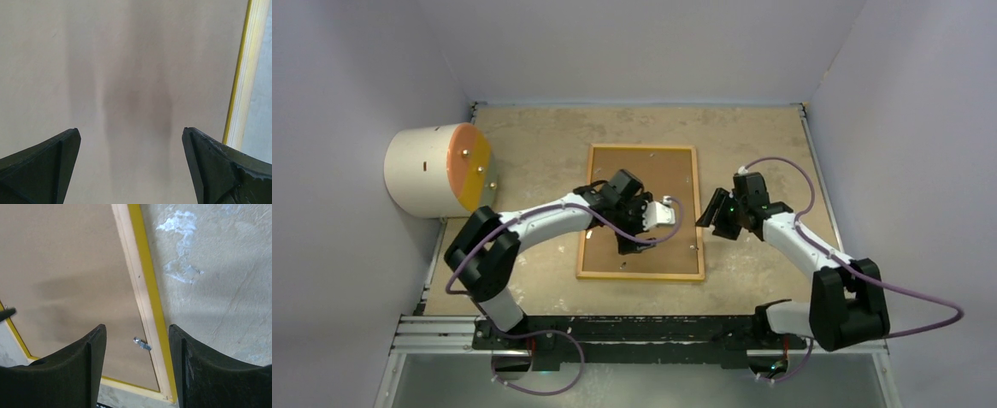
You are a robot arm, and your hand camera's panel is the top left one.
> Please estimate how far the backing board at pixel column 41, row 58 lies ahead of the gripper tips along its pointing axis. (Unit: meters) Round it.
~0.07 meters
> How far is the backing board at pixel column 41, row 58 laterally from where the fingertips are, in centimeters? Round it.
9 centimeters to the left
